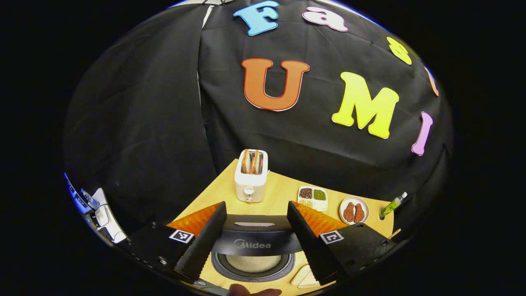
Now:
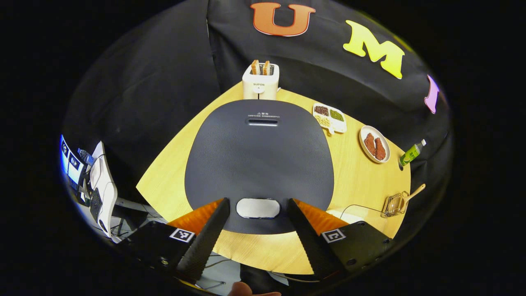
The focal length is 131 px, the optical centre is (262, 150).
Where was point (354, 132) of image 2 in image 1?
[335, 207]
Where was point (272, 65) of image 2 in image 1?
[261, 155]
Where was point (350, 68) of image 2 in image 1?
[336, 142]
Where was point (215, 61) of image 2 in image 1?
[209, 132]
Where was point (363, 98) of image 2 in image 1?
[347, 169]
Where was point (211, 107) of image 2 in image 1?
[208, 192]
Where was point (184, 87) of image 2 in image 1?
[180, 157]
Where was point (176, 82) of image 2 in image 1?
[172, 152]
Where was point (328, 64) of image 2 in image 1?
[314, 143]
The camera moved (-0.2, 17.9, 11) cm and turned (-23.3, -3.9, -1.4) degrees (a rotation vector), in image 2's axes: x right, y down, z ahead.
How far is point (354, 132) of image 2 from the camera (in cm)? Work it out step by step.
In image 1: (335, 207)
Lens distortion: too large to triangulate
Estimated depth ≈ 43.4 cm
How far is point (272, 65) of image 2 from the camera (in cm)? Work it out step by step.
In image 1: (261, 155)
Lens distortion: too large to triangulate
Estimated depth ≈ 43.4 cm
